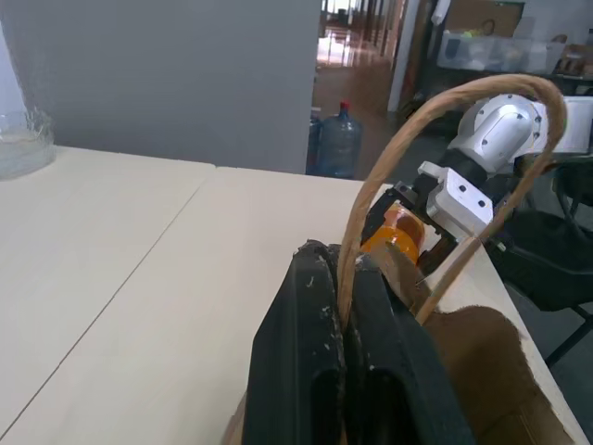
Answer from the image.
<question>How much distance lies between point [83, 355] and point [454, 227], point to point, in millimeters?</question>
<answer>304 millimeters</answer>
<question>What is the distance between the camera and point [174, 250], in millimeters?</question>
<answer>413 millimeters</answer>
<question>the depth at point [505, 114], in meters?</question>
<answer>0.302 meters</answer>
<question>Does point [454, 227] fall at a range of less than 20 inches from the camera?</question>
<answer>Yes</answer>
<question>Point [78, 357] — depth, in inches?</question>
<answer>11.3 inches</answer>
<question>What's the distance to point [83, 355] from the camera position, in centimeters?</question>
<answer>28.9 centimeters</answer>
